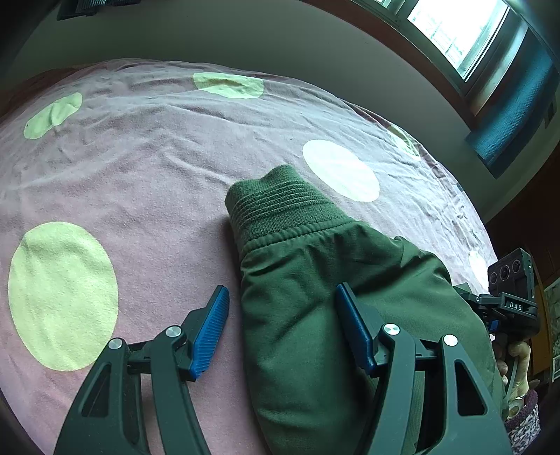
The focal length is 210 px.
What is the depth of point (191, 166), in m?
0.158
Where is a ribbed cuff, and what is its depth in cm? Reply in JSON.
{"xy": [275, 203], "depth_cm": 12.6}
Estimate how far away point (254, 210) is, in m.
0.124
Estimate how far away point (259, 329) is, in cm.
10.3
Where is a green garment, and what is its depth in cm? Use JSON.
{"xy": [298, 245], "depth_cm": 11.9}
